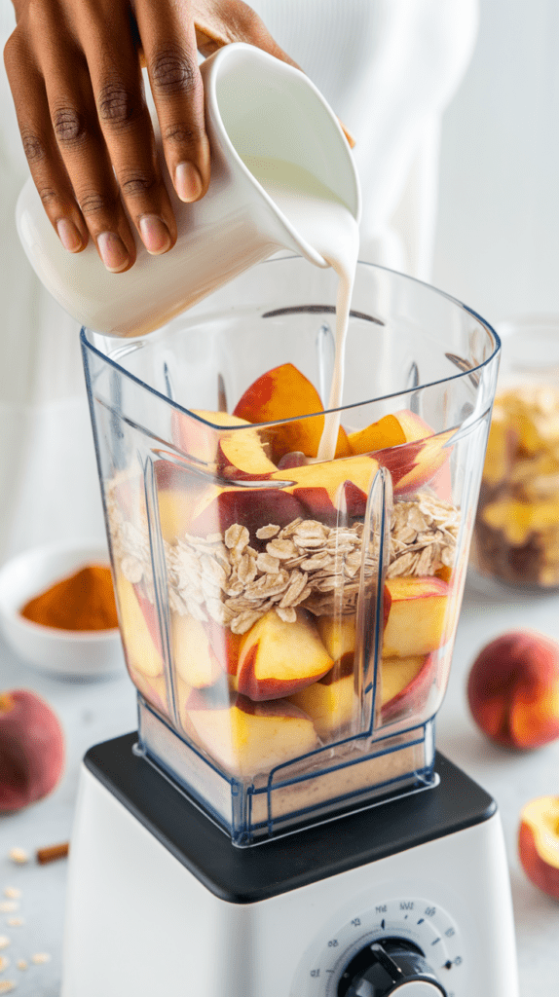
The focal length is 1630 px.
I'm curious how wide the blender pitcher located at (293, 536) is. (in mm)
151 mm
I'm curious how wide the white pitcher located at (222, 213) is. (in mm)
76 mm
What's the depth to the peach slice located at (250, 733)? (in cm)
67 cm
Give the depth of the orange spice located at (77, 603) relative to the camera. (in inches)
41 in
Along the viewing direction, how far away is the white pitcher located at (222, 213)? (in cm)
63 cm
